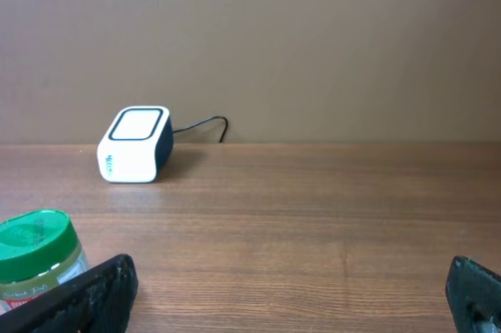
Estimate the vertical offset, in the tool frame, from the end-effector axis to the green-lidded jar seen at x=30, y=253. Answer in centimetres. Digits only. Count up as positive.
-10.4
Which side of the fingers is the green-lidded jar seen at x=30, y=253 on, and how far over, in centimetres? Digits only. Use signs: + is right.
-20.5
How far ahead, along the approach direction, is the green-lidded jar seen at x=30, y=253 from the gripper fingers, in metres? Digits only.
0.121
